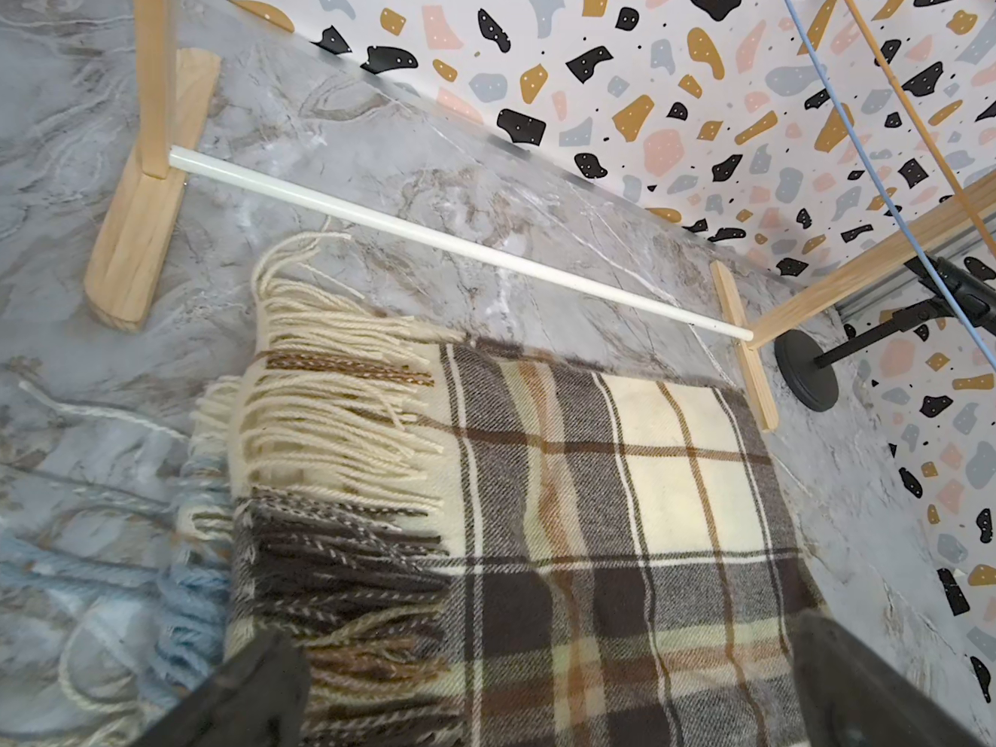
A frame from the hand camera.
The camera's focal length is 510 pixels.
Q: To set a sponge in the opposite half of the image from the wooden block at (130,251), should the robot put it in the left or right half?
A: Right
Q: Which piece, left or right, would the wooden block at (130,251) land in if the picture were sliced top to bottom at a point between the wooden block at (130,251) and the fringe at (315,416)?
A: Left
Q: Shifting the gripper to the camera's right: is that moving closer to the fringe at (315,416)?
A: No
